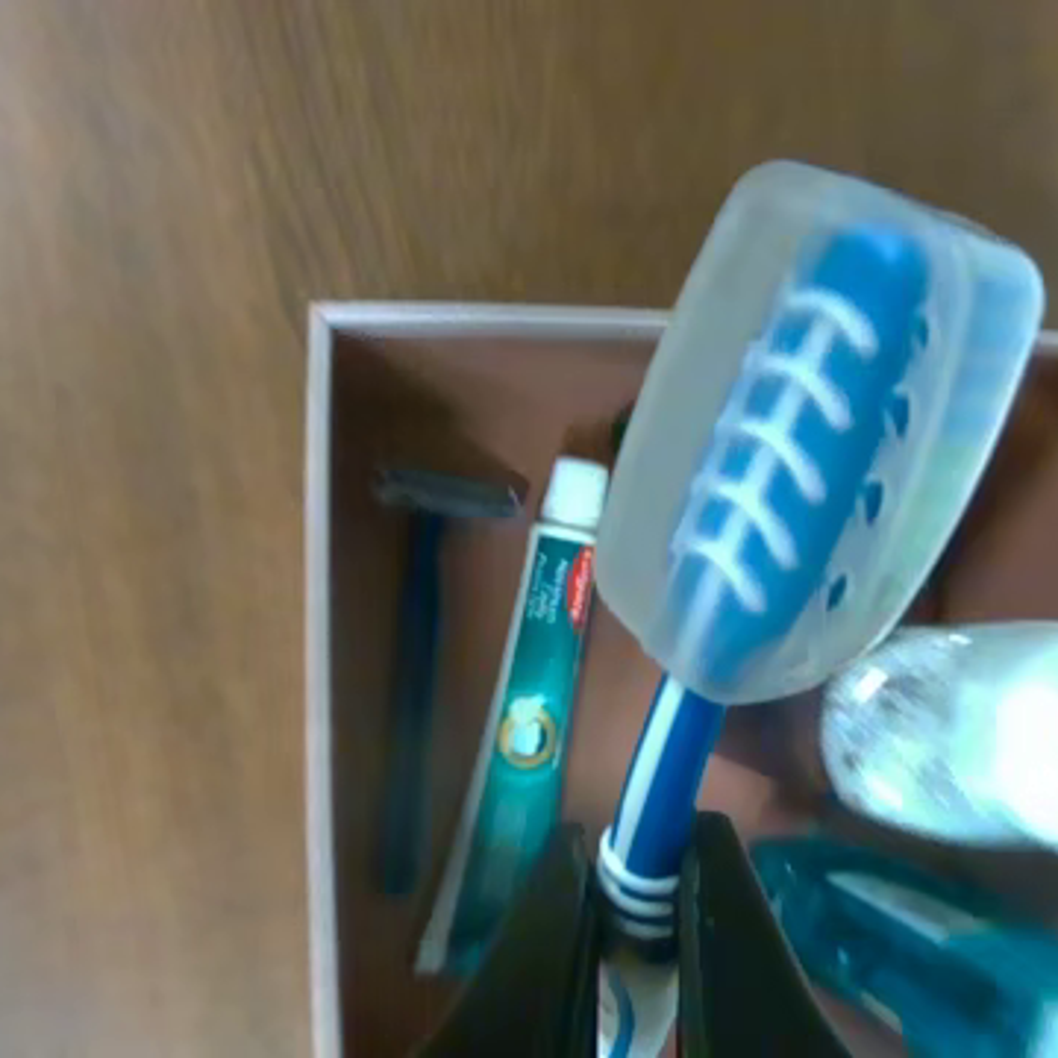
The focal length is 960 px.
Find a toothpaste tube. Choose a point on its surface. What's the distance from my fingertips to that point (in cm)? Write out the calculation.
Where the fingertips would meet: at (609, 875), depth ≈ 9.5 cm
Toothpaste tube: at (512, 806), depth ≈ 26.2 cm
Ahead = object depth - fingertip depth = 26.2 - 9.5 = 16.7 cm
Right of the fingertips ≈ -2.7 cm
Down from the fingertips ≈ 4.3 cm
Distance = √(ahead² + right² + down²) = √(16.7² + (-2.7)² + 4.3²) = 17.5 cm
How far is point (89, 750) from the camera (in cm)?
25.0
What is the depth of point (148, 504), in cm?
25.9
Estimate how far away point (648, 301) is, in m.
0.30
